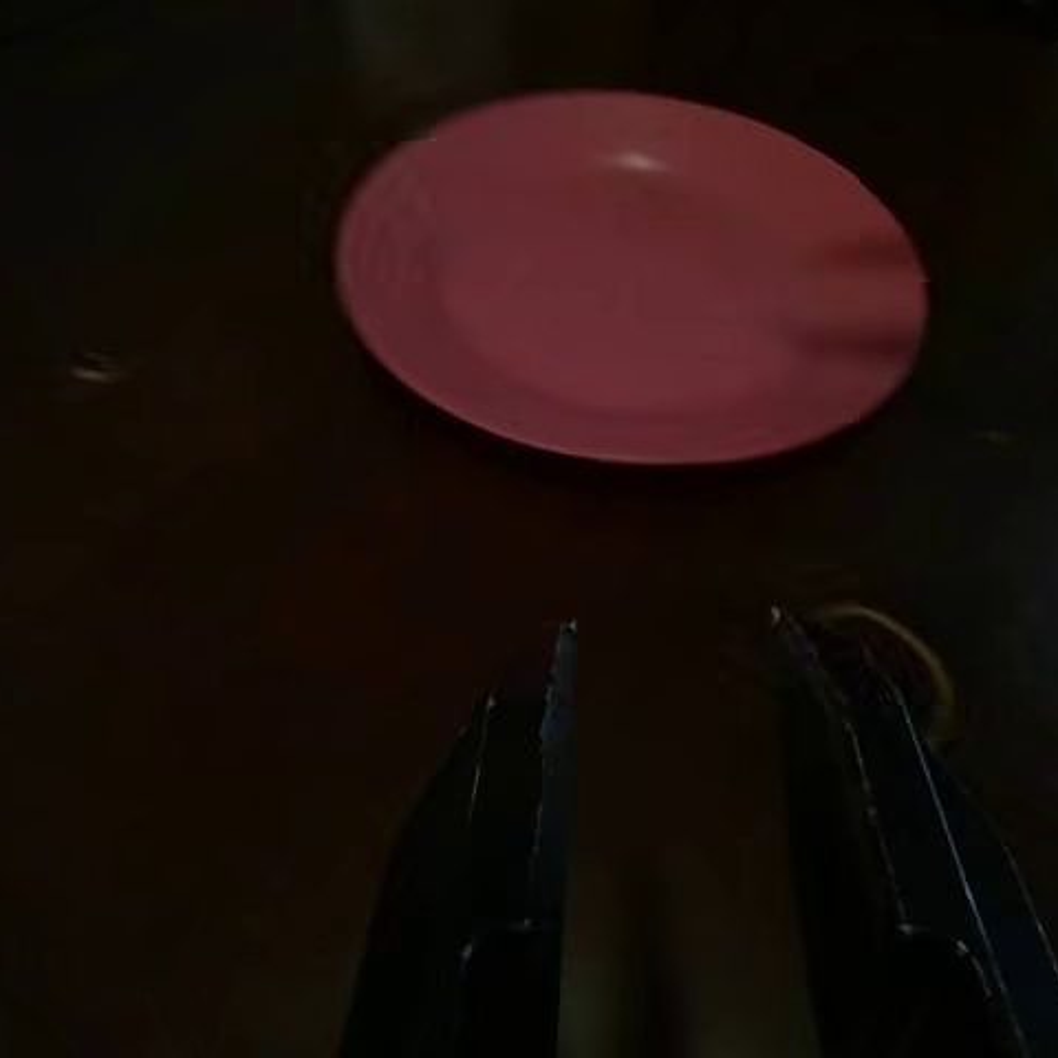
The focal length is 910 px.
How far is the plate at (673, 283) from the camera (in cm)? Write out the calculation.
Physical size ≈ 20.1 cm
Edges: (337, 239), (923, 317)
Size in pixels = √((923 − 337)² + (317 − 239)²) = 591 px
Depth = focal length × physical size / size in pixels = 910 × 20.1 / 591 = 30.9 cm
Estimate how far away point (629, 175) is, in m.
0.373
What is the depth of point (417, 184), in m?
0.348
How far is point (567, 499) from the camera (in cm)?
26.9
